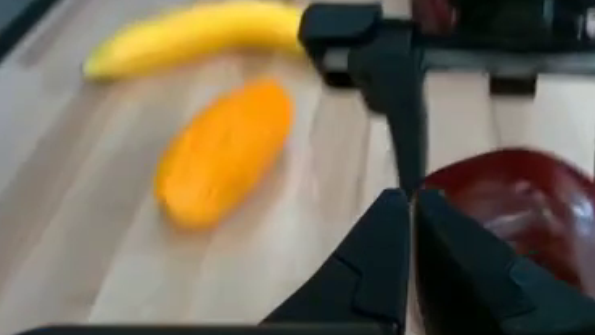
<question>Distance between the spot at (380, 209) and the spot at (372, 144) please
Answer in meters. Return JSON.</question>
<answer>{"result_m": 0.287}</answer>
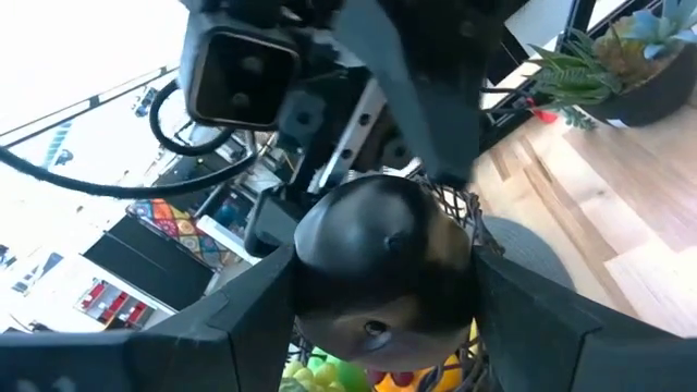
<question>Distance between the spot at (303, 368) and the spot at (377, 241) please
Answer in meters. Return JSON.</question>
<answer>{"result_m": 0.245}</answer>
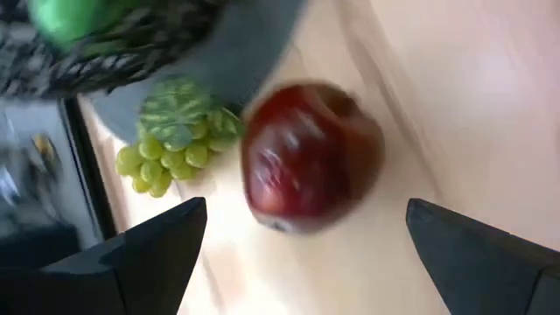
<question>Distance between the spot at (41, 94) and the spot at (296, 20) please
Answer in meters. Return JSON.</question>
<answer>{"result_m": 0.160}</answer>
